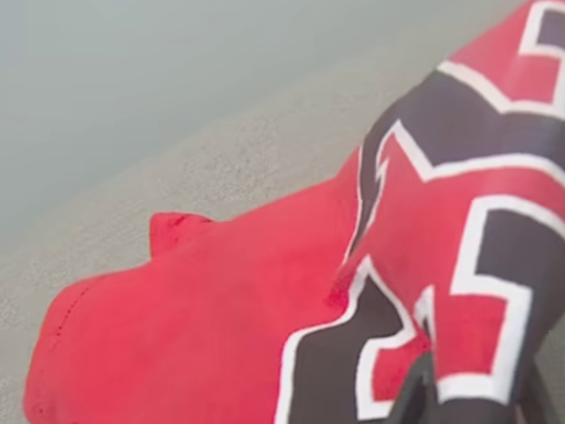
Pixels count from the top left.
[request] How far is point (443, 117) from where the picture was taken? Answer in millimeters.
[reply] 106
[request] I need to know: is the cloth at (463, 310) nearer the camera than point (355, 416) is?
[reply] Yes.
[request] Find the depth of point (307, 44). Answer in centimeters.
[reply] 74.2
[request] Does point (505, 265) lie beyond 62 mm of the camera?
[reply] Yes.
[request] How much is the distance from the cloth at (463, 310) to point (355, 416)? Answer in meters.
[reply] 0.040
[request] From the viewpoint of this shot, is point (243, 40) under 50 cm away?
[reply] No.
